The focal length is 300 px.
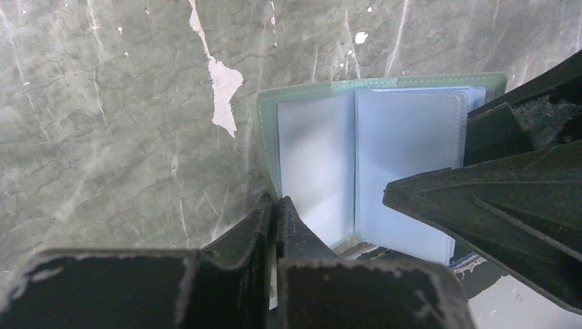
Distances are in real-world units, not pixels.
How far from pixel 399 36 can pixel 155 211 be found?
167 mm

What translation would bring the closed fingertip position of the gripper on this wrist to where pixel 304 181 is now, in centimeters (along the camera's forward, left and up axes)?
(0.8, -1.4, 0.9)

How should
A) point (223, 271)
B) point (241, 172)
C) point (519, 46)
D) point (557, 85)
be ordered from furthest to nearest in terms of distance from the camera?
1. point (519, 46)
2. point (241, 172)
3. point (557, 85)
4. point (223, 271)

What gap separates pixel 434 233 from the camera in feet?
0.525

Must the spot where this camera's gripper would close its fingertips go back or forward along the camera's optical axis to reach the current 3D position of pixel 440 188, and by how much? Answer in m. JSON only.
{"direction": "back", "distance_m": 0.034}

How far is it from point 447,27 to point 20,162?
0.237 meters

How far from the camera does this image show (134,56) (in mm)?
127

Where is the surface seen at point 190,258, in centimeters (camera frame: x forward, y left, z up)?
(3.4, 1.1, -1.1)

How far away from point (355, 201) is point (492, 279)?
8.16 inches

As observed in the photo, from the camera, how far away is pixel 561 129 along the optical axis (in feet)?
0.381

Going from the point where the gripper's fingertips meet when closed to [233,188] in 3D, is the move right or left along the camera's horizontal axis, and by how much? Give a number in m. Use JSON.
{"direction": "left", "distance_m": 0.025}

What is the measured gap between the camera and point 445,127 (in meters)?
0.136

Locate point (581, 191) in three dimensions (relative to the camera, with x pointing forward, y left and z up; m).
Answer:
(0.090, -0.090, -0.008)

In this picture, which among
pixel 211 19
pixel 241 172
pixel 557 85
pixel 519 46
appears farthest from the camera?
pixel 519 46

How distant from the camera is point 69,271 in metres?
0.033

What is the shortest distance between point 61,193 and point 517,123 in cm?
20.0

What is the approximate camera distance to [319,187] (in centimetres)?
16.6

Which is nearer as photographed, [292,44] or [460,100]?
[460,100]

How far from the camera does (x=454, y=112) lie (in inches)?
5.16

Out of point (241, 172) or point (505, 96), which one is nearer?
point (505, 96)

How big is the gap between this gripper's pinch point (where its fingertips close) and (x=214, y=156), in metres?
0.040

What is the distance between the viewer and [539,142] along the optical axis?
0.401ft

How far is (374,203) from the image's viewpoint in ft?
0.583

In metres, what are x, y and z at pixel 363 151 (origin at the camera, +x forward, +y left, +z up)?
(0.172, -0.043, 0.008)

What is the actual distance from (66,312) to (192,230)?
135 millimetres

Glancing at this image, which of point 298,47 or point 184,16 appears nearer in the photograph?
point 184,16
